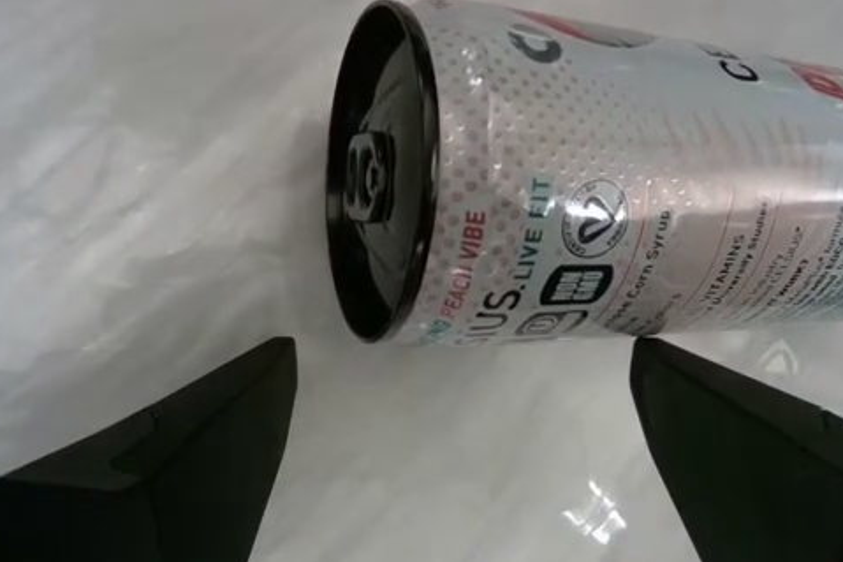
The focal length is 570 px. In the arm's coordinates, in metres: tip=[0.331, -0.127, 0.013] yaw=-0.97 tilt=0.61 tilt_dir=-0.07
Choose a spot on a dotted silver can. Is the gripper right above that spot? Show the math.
Dotted silver can: pixel (634, 203)
Where the gripper would land: (416, 355)
Gap right in the image ≈ 0.011 m
Gap up in the image ≈ 0.025 m
Image right, in the arm's axes = (cos(yaw), sin(yaw)) = (cos(-0.97), sin(-0.97)) = (0.565, -0.825)
Image up, in the arm's axes = (-sin(yaw), cos(yaw)) = (0.825, 0.565)
Move = gap right · image right + gap up · image up = 0.011 · (0.565, -0.825) + 0.025 · (0.825, 0.565) = (0.027, 0.005) m
New position = tip + move = (0.331, -0.127) + (0.027, 0.005) = (0.358, -0.122) m
Length of the move = √(0.027² + 0.005²) = 0.027 m
Lined up (within 0.02 m)? 0.027 ≥ 0.02, so no
